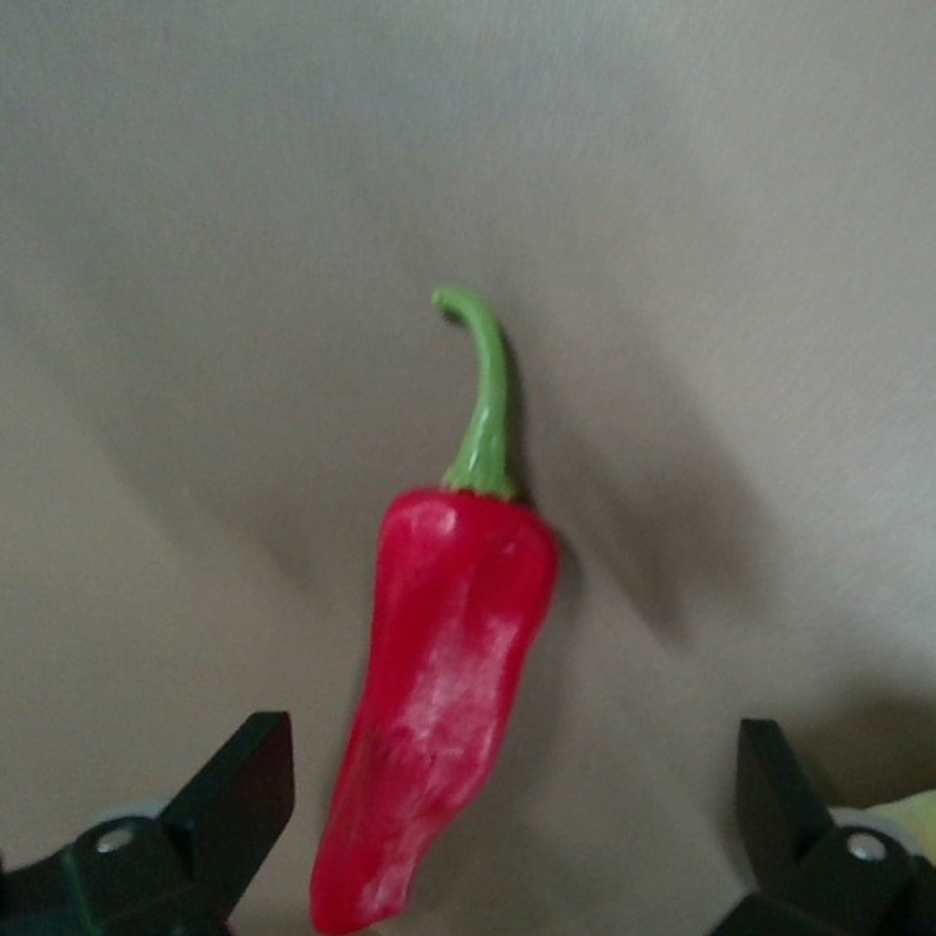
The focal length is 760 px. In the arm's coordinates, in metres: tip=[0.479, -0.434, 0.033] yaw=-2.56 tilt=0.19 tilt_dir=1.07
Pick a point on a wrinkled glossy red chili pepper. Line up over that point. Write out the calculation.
Wrinkled glossy red chili pepper: pixel (435, 706)
Where the gripper would land: (547, 689)
Error right in the picture ≈ -0.018 m
Error up in the picture ≈ 0.012 m (as if seen from straight overhead; perspective puts the point's pixel below the landing spot)
Picture right, in the arm's axes = (cos(yaw), sin(yaw)) = (cos(-2.56), sin(-2.56)) = (-0.836, -0.549)
Picture up, in the arm's axes = (-sin(yaw), cos(yaw)) = (0.549, -0.836)
Move = error right × picture right + error up × picture up = -0.018 × (-0.836, -0.549) + 0.012 × (0.549, -0.836) = (0.022, 0.000) m
Target = tip + move = (0.479, -0.434) + (0.022, 0.000) = (0.501, -0.434) m
Distance to move = √(0.022² + 0.000²) = 0.022 m
Lined up before moving (within 0.02 m)? 0.022 ≥ 0.02, so no
